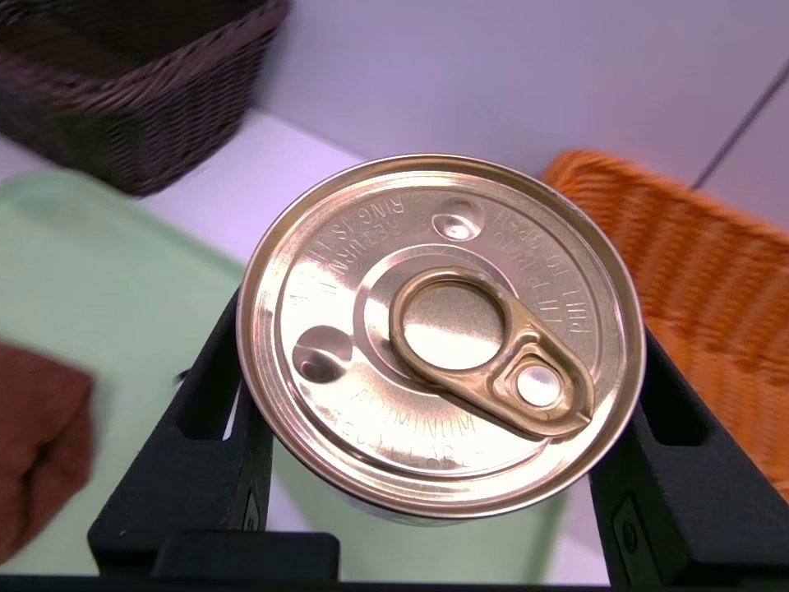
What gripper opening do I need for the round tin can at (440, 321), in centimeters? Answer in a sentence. The width across the round tin can at (440, 321) works out to 6.7 cm.
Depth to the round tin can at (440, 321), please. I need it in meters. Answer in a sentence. The distance from the camera to the round tin can at (440, 321) is 0.088 m.
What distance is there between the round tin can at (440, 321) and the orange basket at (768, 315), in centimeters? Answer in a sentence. From the round tin can at (440, 321) to the orange basket at (768, 315) it is 33.9 cm.
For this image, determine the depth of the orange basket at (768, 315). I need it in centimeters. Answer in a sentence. The z-distance from the camera to the orange basket at (768, 315) is 33.1 cm.
